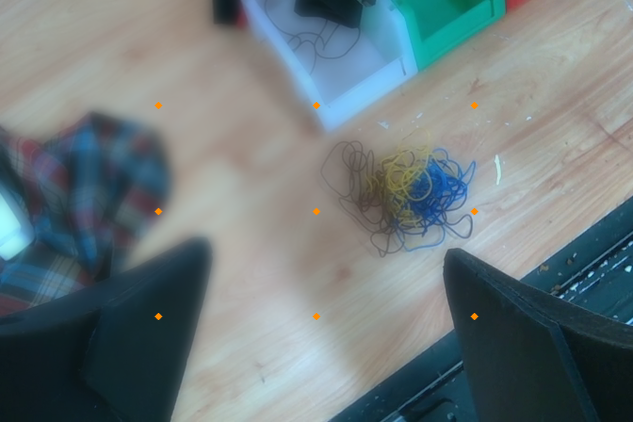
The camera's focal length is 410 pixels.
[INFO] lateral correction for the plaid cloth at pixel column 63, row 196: left: 26 centimeters
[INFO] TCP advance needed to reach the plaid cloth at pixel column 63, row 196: 16 centimeters
